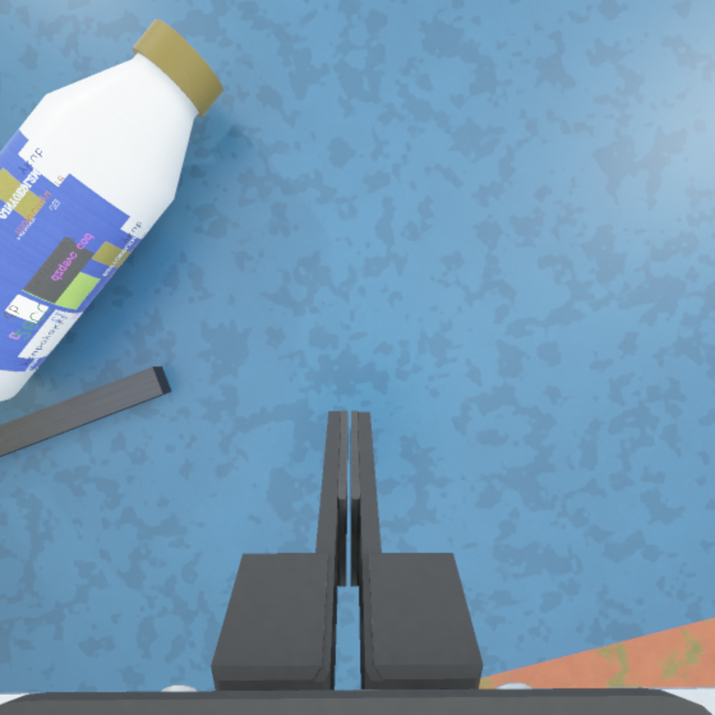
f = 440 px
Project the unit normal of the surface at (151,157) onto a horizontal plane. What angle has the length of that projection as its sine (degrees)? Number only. 63
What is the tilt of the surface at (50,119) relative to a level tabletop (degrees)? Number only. 13
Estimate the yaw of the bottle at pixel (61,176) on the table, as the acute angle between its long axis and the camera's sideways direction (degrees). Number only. 50
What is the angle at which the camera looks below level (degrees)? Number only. 89
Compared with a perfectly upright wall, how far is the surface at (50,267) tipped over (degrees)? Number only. 40
